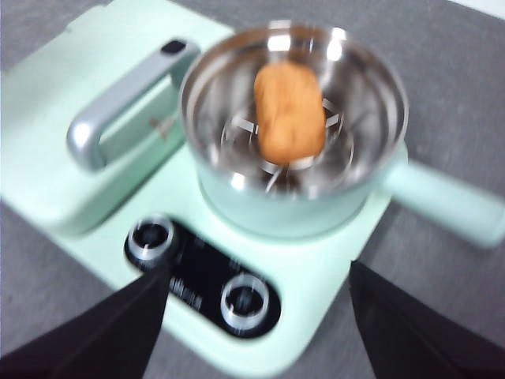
Prompt: which is nearer, the orange-brown potato or the pot
Response: pot

